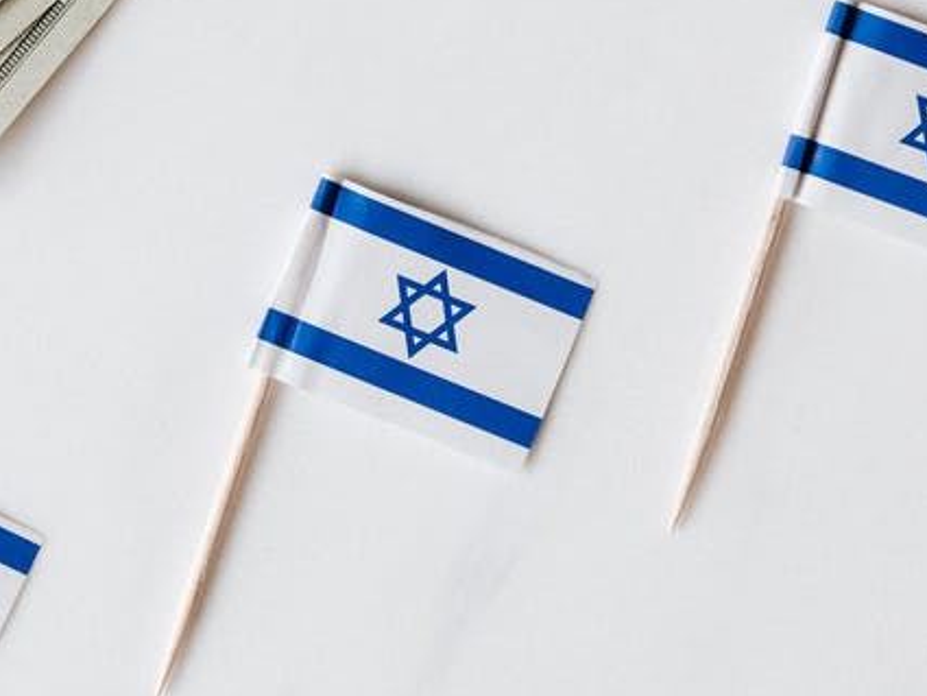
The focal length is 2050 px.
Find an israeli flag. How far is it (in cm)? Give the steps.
Location: (422, 321)
Edge pixels: (286, 273), (559, 372)
Span in pixels = √((559 − 286)² + (372 − 273)²) = 290 px
True span ≈ 3.6 cm
Distance from the camera = focal length × true span ÷ span in pixels = 2050 × 3.6 ÷ 290 = 25.4 cm
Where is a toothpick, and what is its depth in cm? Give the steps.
Location: (757, 280)
Edge pixels: (675, 526), (836, 33)
Span in pixels = √((836 − 675)² + (526 − 33)²) = 519 px
True span ≈ 6.5 cm
Distance from the camera = focal length × true span ÷ span in pixels = 2050 × 6.5 ÷ 519 = 25.7 cm
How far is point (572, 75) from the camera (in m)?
0.256
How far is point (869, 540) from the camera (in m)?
0.264
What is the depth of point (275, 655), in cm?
26.5
